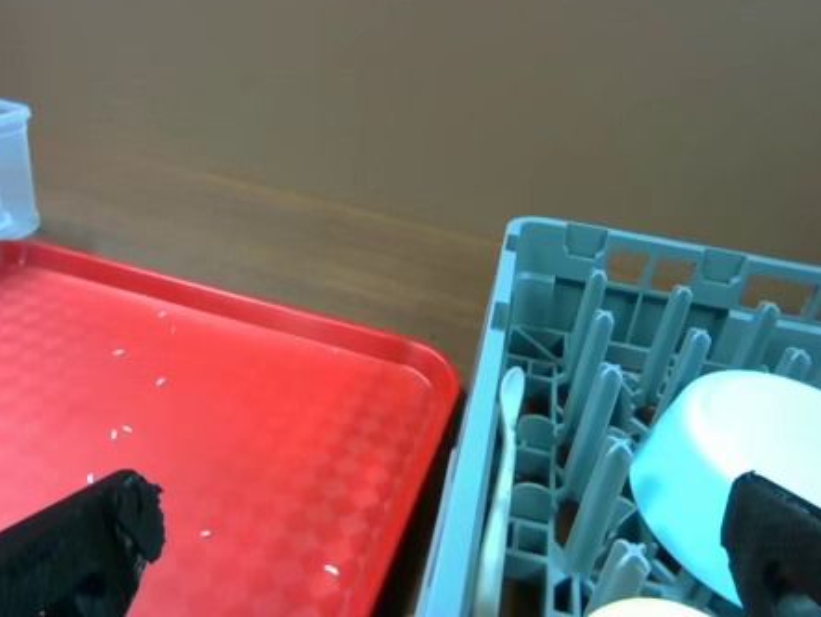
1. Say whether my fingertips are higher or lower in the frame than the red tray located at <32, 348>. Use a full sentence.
In the frame, the fingertips appear lower than the red tray located at <32, 348>.
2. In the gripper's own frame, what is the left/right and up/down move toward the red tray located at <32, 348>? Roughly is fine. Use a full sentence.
It's 26 cm to the left and 13 cm down in the gripper's frame.
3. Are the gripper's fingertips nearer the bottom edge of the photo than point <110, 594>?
No.
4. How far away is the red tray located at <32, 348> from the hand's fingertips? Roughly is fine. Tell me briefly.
I estimate 39 cm.
